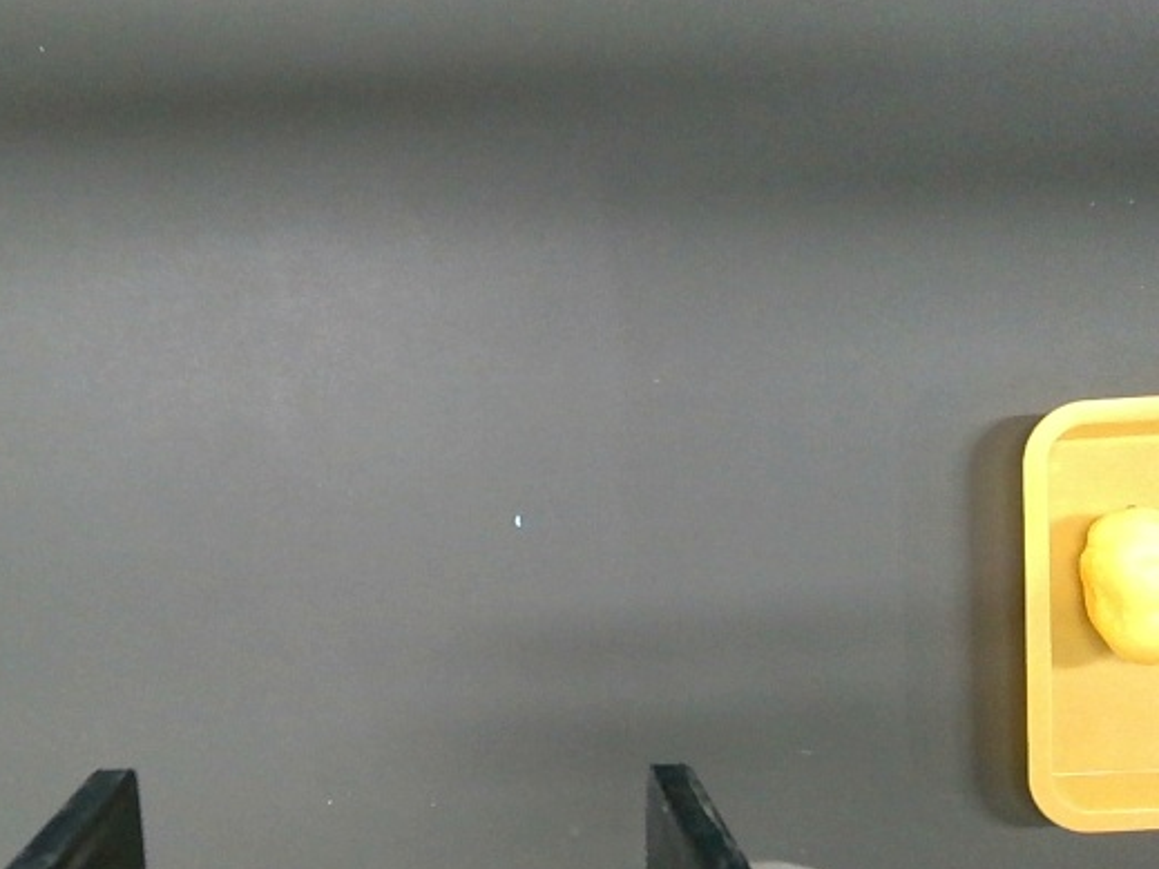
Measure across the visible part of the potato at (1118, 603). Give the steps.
True size ~ 8.9 cm
Endpoints: (1118, 510), (1118, 657)
Size in pixels = 657 - 510 = 147 px
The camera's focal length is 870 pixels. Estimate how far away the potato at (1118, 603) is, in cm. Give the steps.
Distance from the camera = focal length * true size / size in pixels = 870 * 8.9 / 147 = 52.7 cm
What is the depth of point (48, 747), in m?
0.565
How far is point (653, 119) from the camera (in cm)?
53.2
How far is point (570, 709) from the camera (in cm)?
55.6
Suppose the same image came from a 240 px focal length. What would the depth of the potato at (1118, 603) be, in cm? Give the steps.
Distance from the camera = focal length * true size / size in pixels = 240 * 8.9 / 147 = 14.5 cm
